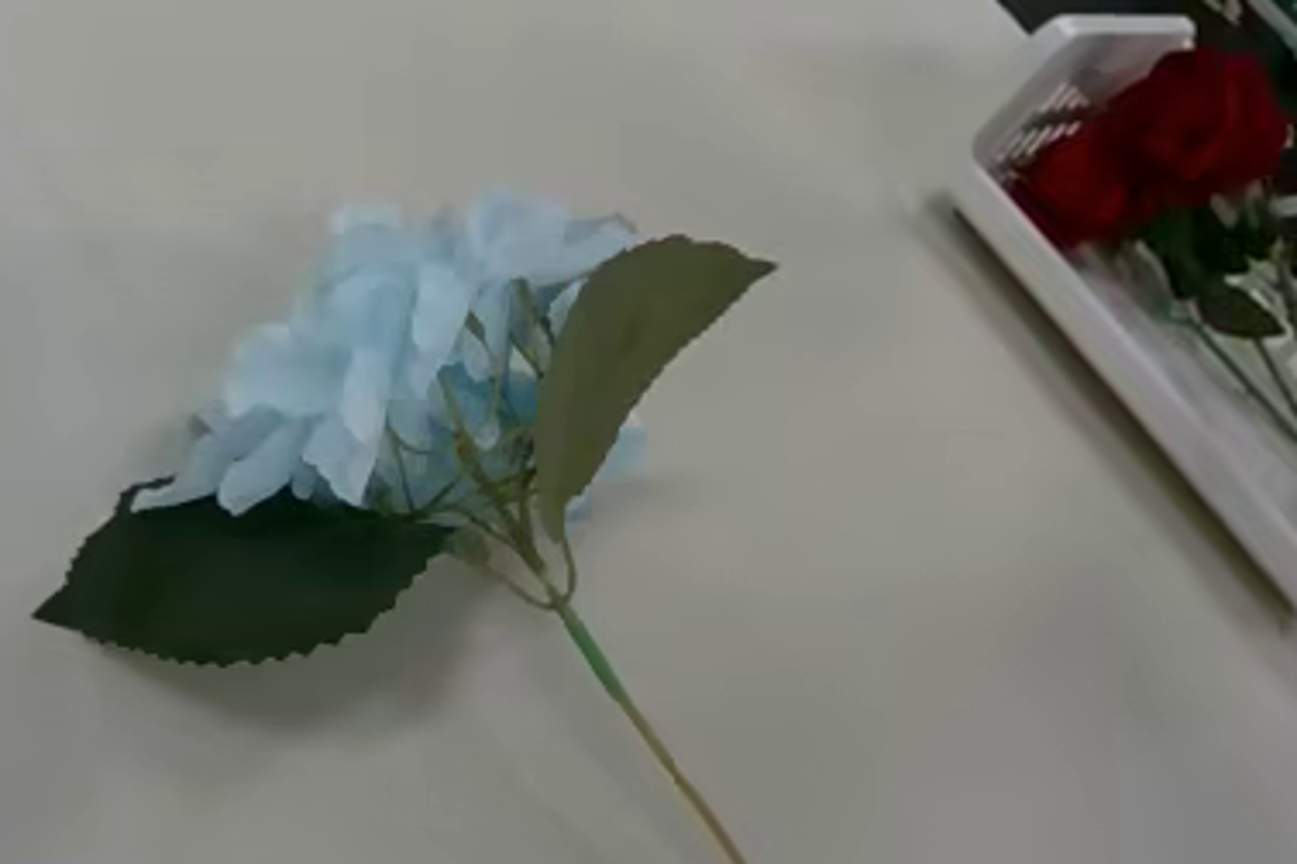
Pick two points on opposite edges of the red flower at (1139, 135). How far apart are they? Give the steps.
Actual size ≈ 7.7 cm
Edge pixels: (1119, 94), (1176, 208)
Size in the image = √((1176 − 1119)² + (208 − 94)²) = 127 px
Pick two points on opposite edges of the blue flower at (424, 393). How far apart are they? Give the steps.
Actual size ≈ 7.4 cm
Edge pixels: (294, 306), (520, 457)
Size in the image = √((520 − 294)² + (457 − 306)²) = 272 px
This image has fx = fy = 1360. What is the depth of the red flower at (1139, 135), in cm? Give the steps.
Depth = focal length × actual size / size in the image = 1360 × 7.7 / 127 = 82.5 cm
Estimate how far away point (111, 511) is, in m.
0.357
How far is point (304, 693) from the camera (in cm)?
35.5
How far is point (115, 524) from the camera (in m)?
0.351
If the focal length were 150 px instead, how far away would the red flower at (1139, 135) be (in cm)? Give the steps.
Depth = focal length × actual size / size in the image = 150 × 7.7 / 127 = 9.1 cm
